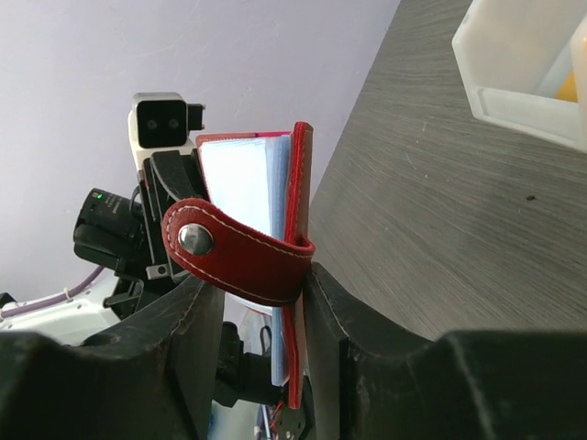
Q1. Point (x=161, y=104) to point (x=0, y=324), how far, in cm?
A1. 33.2 centimeters

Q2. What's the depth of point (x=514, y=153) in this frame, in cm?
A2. 31.2 centimeters

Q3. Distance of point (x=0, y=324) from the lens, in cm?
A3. 43.1 centimeters

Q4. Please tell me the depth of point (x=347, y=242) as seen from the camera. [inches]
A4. 20.8 inches

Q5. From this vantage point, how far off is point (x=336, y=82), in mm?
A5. 716 millimeters

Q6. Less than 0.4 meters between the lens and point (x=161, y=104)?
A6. yep

